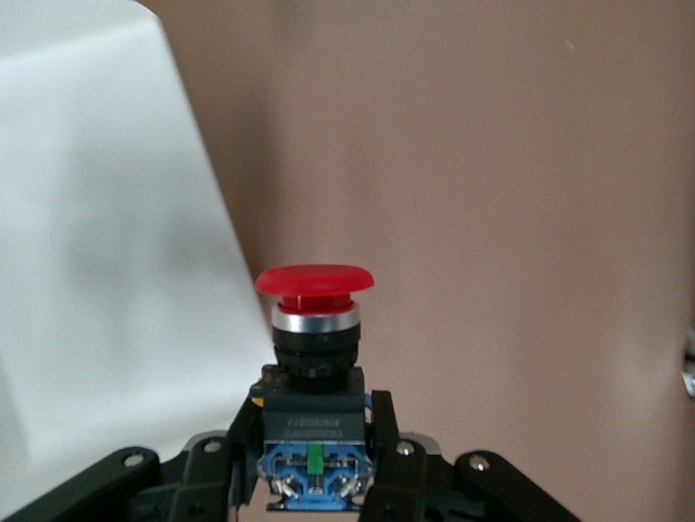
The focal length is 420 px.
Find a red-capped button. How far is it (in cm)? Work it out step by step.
Location: (310, 288)
Opposite edges: (256, 289), (363, 289)
Size in pixels = 363 - 256 = 107 px
Real size: about 3.4 cm
Depth = focal length * real size / size in pixels = 420 * 3.4 / 107 = 13.3 cm
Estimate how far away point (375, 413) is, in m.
0.138
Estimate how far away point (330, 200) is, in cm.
41.2
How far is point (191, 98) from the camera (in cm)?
39.8
